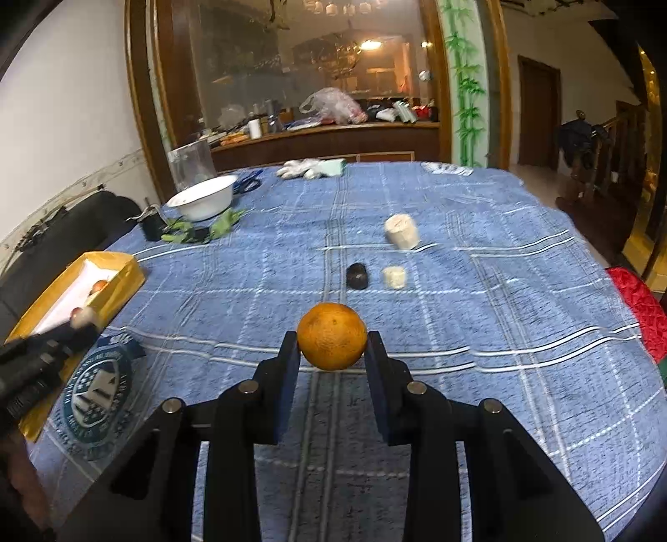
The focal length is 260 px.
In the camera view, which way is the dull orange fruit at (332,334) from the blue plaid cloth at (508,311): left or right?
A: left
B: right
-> A
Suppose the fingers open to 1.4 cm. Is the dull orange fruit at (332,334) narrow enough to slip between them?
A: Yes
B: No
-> B
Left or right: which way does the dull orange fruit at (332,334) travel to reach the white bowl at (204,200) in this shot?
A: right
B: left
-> B
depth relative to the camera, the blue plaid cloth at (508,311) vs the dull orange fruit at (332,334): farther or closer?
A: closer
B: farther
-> B
